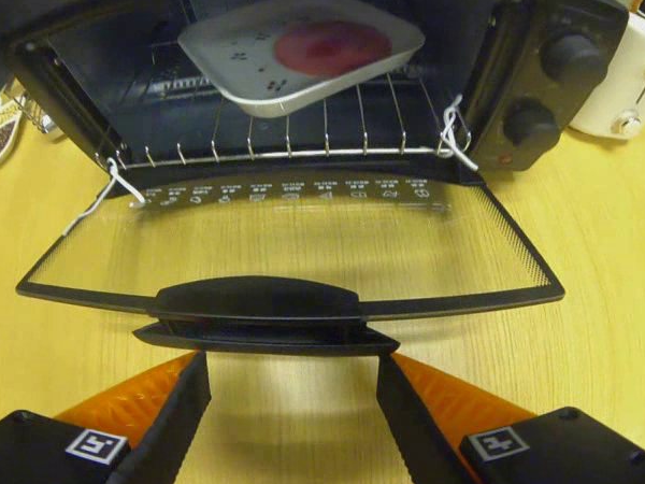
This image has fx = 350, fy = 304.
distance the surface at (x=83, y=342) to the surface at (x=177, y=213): 4.8 in
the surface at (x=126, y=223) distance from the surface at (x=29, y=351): 5.5 in
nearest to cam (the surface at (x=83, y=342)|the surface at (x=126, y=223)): The surface at (x=83, y=342)
